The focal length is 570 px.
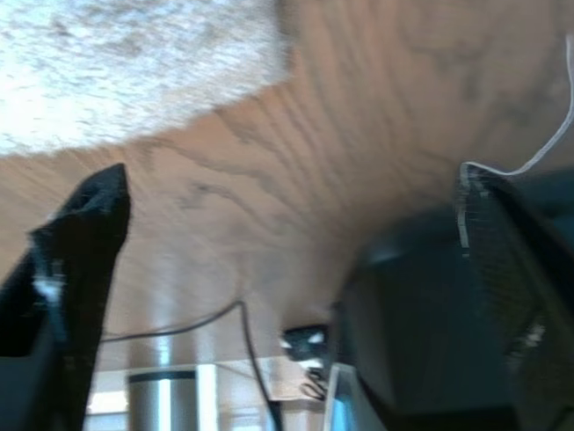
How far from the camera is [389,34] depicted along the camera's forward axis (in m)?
0.27

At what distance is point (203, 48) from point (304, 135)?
12.9 cm

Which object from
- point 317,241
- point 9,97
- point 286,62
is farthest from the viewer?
point 317,241

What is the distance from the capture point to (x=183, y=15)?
0.22m

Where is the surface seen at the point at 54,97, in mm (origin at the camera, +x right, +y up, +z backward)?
(-104, 52, -243)

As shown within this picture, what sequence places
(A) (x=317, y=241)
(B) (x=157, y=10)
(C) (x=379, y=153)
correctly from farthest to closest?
(A) (x=317, y=241), (C) (x=379, y=153), (B) (x=157, y=10)

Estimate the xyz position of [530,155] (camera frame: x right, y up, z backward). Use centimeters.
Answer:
(17.5, 4.3, -42.4)

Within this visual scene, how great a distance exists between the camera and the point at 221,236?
52.6 cm

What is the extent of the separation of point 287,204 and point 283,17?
23.2cm

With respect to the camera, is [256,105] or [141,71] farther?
[256,105]

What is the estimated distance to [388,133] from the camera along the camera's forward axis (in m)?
0.37

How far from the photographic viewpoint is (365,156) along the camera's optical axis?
39.9 cm

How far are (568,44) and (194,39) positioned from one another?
0.19 metres

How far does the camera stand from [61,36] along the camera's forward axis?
0.698 ft

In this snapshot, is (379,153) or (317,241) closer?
(379,153)

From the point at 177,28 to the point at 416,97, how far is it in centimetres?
16.0

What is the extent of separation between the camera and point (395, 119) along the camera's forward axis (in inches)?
13.90

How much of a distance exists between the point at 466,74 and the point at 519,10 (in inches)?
1.96

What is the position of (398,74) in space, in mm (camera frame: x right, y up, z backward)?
(58, 75, -306)

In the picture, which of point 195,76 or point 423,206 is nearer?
point 195,76

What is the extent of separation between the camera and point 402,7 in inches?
10.10

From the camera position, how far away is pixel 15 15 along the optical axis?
19.9cm
